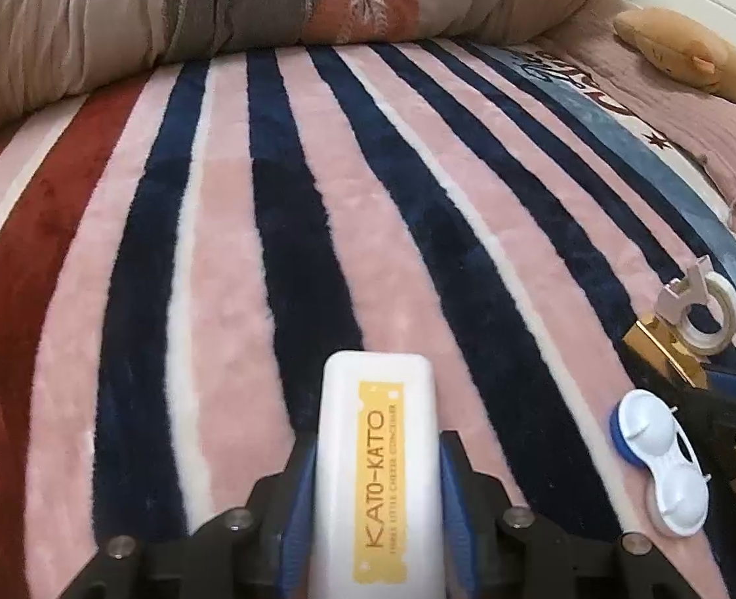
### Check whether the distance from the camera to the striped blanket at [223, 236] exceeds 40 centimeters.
no

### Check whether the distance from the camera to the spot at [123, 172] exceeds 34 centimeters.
no

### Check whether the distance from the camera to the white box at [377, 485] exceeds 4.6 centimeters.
yes

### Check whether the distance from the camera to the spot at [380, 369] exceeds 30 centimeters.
no

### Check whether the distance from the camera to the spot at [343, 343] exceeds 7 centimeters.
yes

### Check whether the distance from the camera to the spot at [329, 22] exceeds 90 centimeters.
no

